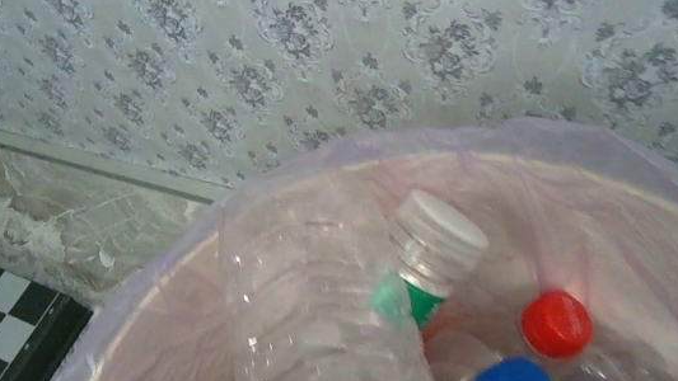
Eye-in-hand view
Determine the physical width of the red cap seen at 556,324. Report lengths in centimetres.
Looks like 3.2 centimetres.

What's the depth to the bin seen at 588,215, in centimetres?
It's roughly 20.3 centimetres from the lens.

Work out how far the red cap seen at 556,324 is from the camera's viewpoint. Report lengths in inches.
9.2 inches or so.

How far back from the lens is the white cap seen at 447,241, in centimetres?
It's about 20.7 centimetres away.

